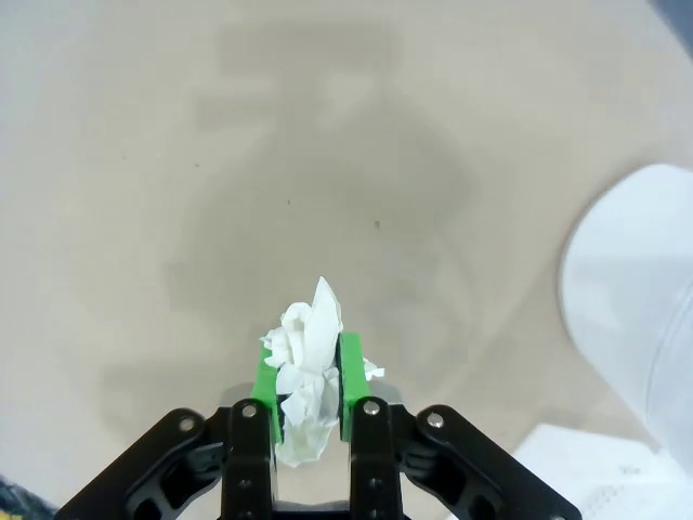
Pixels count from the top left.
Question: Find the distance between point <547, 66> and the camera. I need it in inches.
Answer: approximately 6 inches

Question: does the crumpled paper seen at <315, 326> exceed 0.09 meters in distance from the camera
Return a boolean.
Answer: true

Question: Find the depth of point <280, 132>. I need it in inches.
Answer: approximately 7 inches

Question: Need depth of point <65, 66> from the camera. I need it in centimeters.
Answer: approximately 14 centimeters

